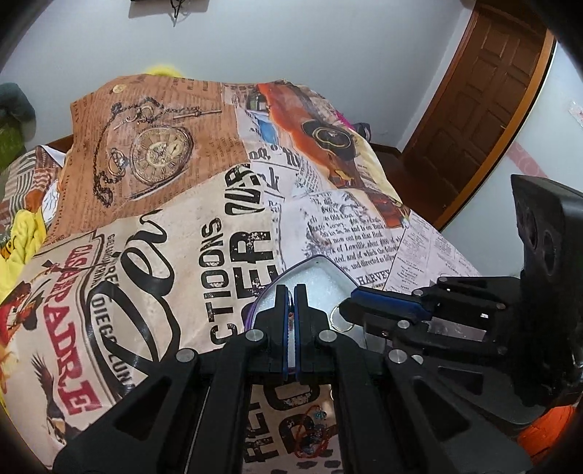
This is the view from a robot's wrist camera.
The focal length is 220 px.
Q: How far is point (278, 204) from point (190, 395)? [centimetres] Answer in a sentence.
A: Going straight from point (278, 204) to point (190, 395) covers 20.1 cm.
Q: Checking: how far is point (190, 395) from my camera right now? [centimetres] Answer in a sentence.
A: The depth of point (190, 395) is 5.3 cm.
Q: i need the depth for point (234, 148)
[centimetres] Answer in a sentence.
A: Point (234, 148) appears at a camera distance of 34.5 cm.
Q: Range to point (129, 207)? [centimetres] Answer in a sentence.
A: The depth of point (129, 207) is 29.2 cm.
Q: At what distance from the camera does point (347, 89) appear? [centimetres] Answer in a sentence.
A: The estimated depth of point (347, 89) from the camera is 130.3 cm.
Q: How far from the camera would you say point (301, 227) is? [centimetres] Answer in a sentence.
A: The image puts point (301, 227) at a depth of 23.3 cm.
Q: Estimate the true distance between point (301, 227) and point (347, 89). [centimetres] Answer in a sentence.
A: A straight line from point (301, 227) to point (347, 89) would be 152.2 cm long.
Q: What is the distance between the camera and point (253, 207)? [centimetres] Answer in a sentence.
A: The depth of point (253, 207) is 22.7 cm.
